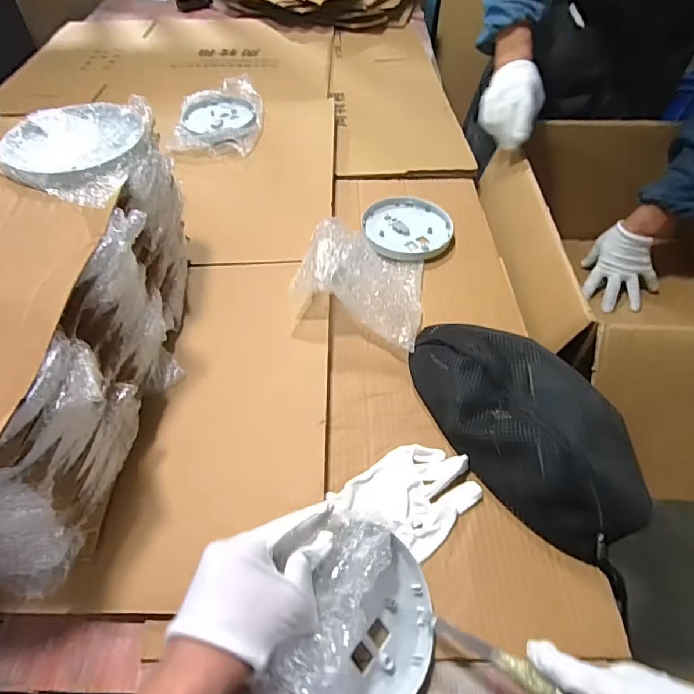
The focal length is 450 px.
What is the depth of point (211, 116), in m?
0.794
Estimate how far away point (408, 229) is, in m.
0.681
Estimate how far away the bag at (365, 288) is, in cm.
56.6
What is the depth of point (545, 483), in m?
0.421
